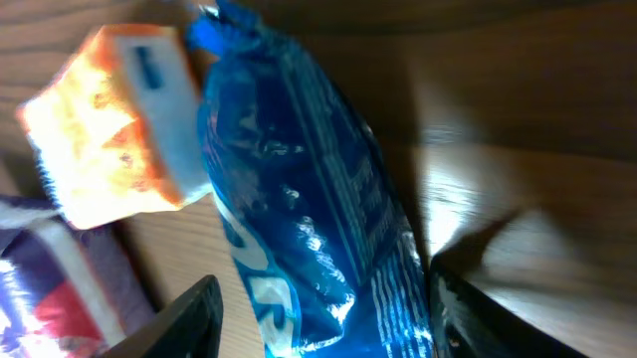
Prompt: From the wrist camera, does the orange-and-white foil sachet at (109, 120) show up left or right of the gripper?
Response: left

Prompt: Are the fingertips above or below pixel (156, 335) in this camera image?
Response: above

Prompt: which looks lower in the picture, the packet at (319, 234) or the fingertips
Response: the fingertips

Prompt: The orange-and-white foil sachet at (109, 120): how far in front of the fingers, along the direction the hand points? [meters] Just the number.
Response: 0.014

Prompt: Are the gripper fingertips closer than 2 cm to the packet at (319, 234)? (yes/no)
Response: no

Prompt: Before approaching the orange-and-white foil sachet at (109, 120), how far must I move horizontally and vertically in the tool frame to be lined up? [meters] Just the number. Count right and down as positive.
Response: -0.056, -0.049

